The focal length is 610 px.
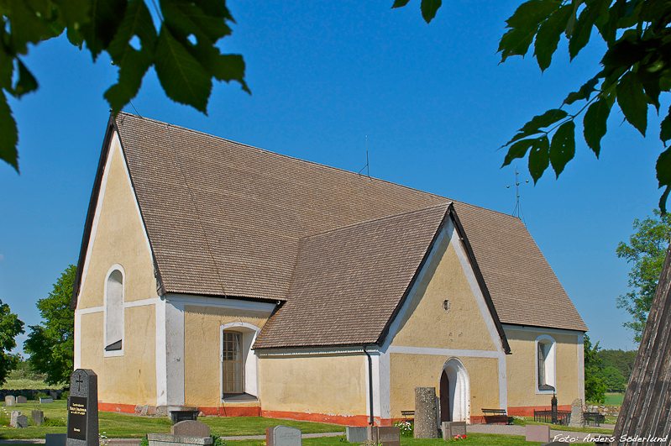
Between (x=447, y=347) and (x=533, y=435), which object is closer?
(x=533, y=435)

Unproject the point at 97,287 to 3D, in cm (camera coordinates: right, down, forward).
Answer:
(-873, 237, 2238)

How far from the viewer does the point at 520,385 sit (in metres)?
25.4

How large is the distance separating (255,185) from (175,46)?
2363cm

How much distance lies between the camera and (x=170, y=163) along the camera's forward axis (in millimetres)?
22266

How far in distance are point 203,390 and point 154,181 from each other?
7.32m

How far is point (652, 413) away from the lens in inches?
228

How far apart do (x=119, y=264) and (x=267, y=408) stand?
7113 millimetres

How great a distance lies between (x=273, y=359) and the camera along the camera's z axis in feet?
66.1

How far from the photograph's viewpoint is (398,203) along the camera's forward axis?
101 ft

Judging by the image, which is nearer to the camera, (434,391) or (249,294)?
(434,391)

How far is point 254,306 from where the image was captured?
2070 cm

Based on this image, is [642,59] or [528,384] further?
[528,384]

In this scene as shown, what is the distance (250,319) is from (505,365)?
9.62m

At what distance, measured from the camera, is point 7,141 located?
4.26 feet

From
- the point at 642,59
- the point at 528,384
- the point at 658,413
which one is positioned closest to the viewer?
the point at 642,59

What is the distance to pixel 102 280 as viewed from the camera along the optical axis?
22.1 metres

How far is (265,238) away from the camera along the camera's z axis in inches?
910

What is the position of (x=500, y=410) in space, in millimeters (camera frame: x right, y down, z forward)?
(5669, 6450, 20984)

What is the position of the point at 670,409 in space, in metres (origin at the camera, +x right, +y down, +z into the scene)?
(3.12, 1.73, 5.67)

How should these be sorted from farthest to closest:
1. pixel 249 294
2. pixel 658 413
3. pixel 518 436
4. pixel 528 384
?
pixel 528 384 → pixel 249 294 → pixel 518 436 → pixel 658 413

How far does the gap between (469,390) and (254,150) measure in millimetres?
13471

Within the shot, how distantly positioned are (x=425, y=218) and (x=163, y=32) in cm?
1910
